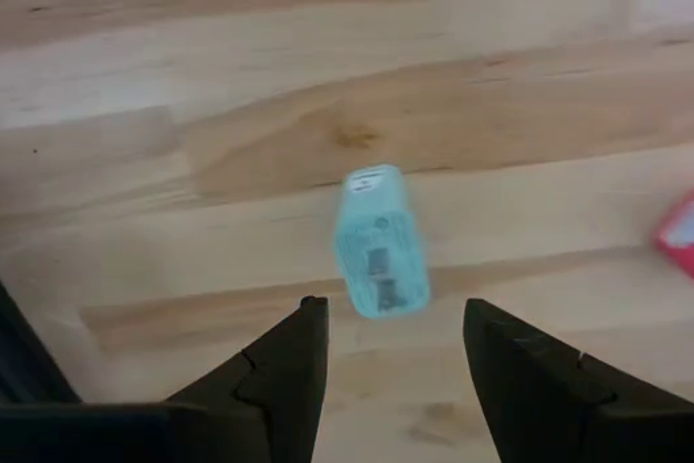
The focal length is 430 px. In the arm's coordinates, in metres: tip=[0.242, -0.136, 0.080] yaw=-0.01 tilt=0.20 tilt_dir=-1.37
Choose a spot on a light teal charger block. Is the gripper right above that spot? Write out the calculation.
Light teal charger block: pixel (377, 240)
Spot straight below the gripper: (384, 234)
Offset right in the picture ≈ -0.002 m
Offset up in the picture ≈ -0.002 m
Picture right, in the arm's axes = (cos(yaw), sin(yaw)) = (cos(-0.01), sin(-0.01)) = (1.000, -0.010)
Picture up, in the arm's axes = (-sin(yaw), cos(yaw)) = (0.010, 1.000)
Move = offset right * picture right + offset up * picture up = -0.002 * (1.000, -0.010) + (-0.002) * (0.010, 1.000) = (-0.002, -0.002) m
Target = tip + move = (0.242, -0.136) + (-0.002, -0.002) = (0.240, -0.138) m
Length of the move = sqrt((-0.002)^2 + (-0.002)^2) = 0.003 m
Lined up (within 0.02 m)? 0.003 < 0.02, so yes
